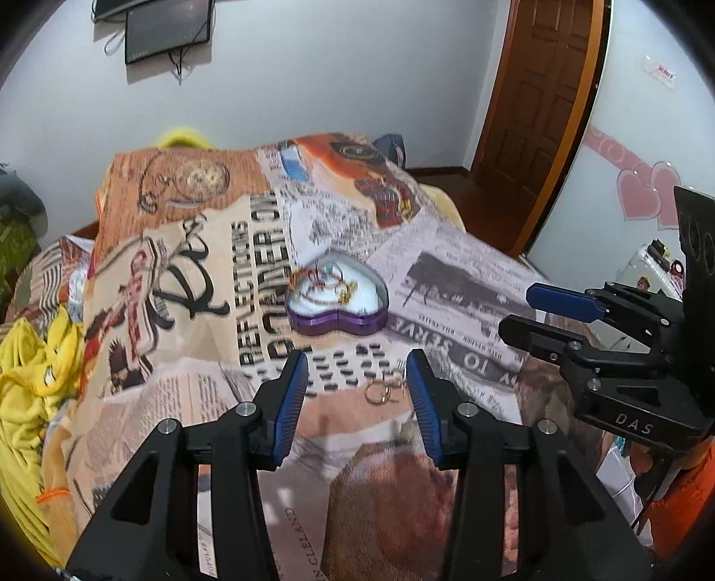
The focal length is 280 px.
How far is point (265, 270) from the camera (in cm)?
31.5
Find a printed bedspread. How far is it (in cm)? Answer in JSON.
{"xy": [187, 250], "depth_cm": 29.6}
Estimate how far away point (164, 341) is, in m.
0.215
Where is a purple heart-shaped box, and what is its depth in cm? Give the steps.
Position in the image: (338, 321)
Endpoints: (284, 294), (388, 293)
Apparent span = √((388 − 284)² + (294 − 293)²) = 104 px
True span ≈ 10.1 cm
Distance = focal length × true span ÷ apparent span = 280 × 10.1 ÷ 104 = 27.2 cm
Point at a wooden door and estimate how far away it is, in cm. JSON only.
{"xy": [541, 90], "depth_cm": 115.5}
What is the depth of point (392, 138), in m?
1.369
